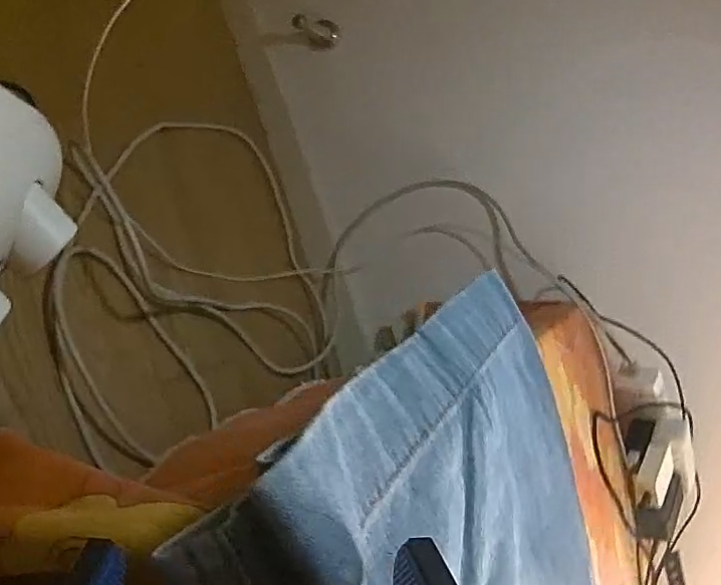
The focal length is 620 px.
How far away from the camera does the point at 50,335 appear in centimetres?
46.3

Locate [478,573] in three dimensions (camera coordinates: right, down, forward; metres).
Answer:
(0.041, 0.089, 0.185)

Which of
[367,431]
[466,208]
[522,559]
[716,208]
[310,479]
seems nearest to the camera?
[310,479]

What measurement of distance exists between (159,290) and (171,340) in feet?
0.168

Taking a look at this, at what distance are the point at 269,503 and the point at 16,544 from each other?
0.084 m

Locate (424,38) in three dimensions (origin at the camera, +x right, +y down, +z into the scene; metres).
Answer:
(0.096, -0.350, 0.802)

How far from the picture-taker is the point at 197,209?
2.222 ft

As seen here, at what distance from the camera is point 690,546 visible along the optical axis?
0.632 meters

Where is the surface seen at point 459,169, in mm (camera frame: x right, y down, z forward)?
(130, -161, 787)

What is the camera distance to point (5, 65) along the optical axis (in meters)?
0.519

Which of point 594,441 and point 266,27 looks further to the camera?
point 266,27

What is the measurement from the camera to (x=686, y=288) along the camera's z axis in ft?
2.114

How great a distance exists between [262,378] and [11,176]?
469 millimetres

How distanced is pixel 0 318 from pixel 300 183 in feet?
2.262

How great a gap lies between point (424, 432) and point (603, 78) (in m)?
0.650

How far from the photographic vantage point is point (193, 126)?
2.367 ft

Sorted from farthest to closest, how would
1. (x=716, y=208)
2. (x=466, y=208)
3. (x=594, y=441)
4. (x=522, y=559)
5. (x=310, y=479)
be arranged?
(x=466, y=208)
(x=716, y=208)
(x=594, y=441)
(x=522, y=559)
(x=310, y=479)

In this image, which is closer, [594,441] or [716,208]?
[594,441]

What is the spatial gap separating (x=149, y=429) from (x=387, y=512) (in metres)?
0.420

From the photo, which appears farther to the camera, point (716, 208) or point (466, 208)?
point (466, 208)

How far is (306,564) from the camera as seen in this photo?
0.347 feet

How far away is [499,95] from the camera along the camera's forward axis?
754 mm

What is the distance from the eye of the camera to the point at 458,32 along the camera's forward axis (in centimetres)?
77.8
